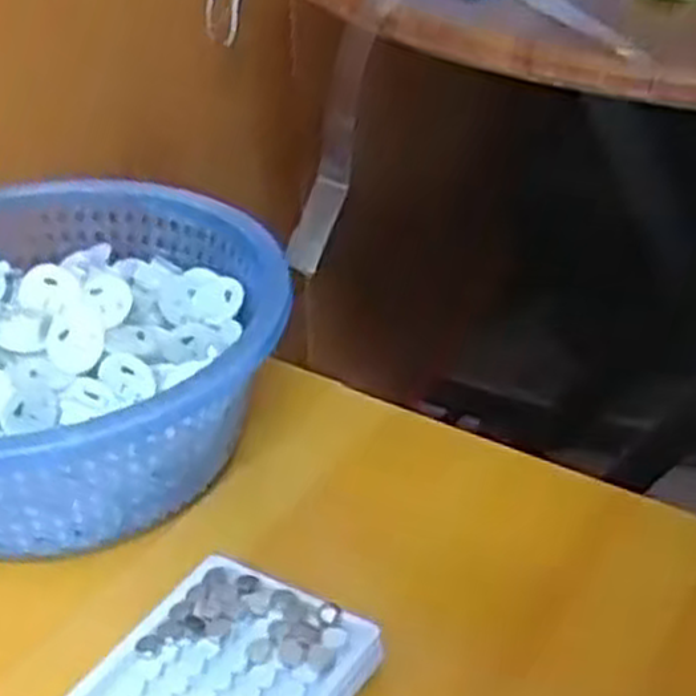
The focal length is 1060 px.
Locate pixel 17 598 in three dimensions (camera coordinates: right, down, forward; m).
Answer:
(-0.172, 0.131, 0.531)

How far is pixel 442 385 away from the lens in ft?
4.572

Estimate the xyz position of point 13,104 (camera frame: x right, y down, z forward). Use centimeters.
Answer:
(-40.5, -28.8, 130.9)

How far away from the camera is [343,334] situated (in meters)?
1.333

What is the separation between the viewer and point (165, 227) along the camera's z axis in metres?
0.657

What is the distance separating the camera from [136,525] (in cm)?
53.3

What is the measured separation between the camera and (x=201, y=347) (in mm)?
580

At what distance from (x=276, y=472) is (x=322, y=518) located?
0.041 meters

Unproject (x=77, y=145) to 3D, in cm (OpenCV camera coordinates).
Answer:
(-34.2, -24.9, 136.4)

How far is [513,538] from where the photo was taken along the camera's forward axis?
562mm

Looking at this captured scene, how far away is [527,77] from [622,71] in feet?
0.146

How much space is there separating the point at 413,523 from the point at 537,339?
30.98 inches

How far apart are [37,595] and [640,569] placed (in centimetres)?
31.4

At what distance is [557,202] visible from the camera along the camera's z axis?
1.105 metres

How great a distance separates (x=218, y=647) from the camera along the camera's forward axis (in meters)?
0.461

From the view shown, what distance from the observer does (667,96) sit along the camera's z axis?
47.1cm
